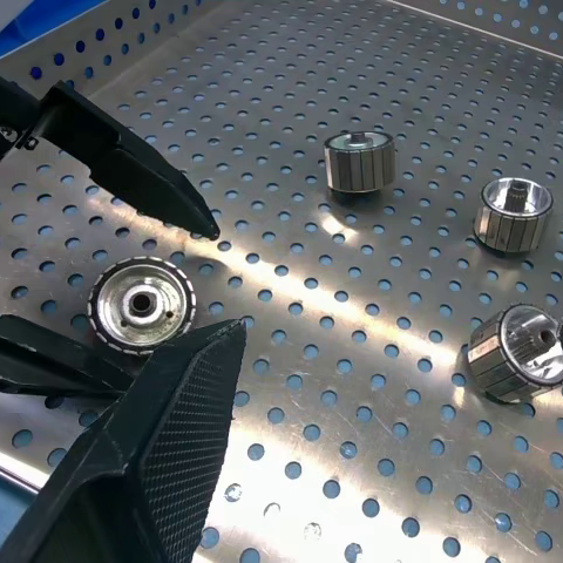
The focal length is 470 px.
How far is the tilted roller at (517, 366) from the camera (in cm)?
19.9
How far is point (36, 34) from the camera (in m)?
0.25
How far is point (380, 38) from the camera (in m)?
0.37
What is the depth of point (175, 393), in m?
0.07
